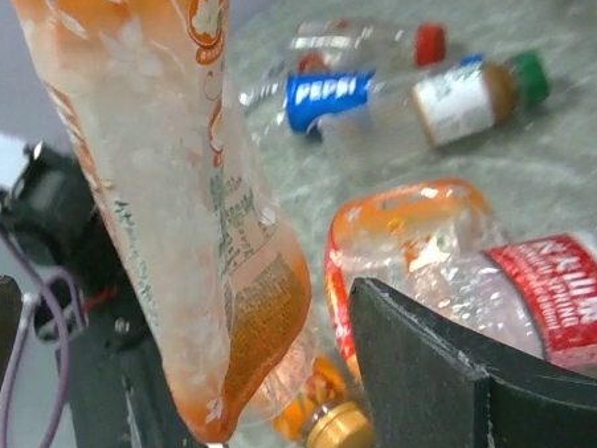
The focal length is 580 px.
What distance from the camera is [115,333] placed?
0.50 m

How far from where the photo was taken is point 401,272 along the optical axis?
38.0 centimetres

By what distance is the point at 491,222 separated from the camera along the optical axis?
0.37m

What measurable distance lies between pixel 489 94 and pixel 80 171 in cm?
33.2

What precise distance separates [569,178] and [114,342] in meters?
0.39

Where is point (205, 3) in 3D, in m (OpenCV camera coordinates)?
(-0.019, -0.045, 0.116)

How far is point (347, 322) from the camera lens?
0.37m

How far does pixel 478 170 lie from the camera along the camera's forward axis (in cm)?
47.2

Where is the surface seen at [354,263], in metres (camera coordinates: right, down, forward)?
(0.035, 0.026, 0.391)

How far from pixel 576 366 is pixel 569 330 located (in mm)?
19

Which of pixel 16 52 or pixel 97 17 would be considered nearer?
pixel 97 17

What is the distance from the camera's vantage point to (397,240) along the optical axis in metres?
0.39

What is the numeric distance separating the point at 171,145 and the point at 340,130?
38.1 cm

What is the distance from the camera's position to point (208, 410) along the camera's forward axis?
17.9 centimetres

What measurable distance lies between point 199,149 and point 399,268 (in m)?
0.27

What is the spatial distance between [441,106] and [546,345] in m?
0.23

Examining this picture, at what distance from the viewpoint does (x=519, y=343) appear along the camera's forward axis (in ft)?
0.93

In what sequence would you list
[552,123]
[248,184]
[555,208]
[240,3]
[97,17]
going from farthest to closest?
1. [240,3]
2. [552,123]
3. [555,208]
4. [248,184]
5. [97,17]

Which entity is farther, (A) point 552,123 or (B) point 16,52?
(B) point 16,52

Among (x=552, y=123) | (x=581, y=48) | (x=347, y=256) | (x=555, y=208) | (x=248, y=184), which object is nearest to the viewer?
(x=248, y=184)

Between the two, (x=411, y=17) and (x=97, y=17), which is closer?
(x=97, y=17)

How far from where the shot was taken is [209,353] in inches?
6.51

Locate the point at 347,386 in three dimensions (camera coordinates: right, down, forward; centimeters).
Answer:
(3.0, 10.4, 37.9)
